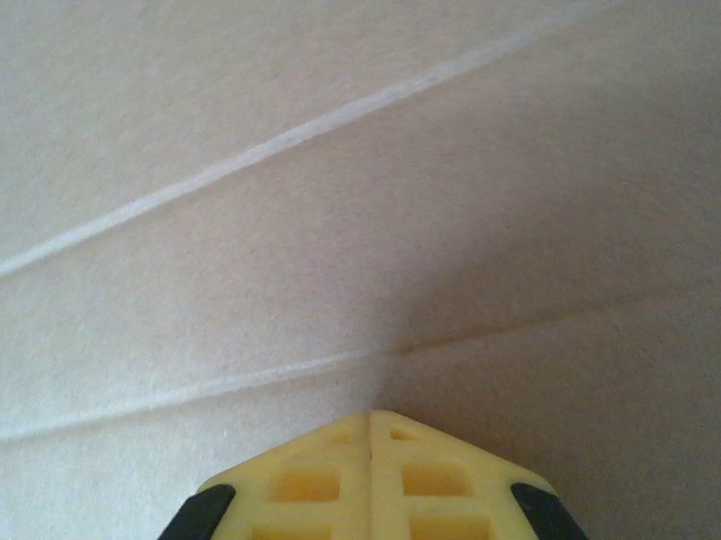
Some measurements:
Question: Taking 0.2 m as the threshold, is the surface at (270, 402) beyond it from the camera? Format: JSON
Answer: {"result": false}

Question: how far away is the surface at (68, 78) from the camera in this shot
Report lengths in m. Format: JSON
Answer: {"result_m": 0.130}

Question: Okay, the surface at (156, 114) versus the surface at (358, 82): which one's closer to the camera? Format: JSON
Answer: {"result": "surface at (358, 82)"}

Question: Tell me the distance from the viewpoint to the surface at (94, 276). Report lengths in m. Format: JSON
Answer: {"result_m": 0.128}

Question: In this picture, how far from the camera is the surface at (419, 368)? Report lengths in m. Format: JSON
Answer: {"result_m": 0.093}

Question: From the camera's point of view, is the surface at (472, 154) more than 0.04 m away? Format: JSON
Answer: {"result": true}

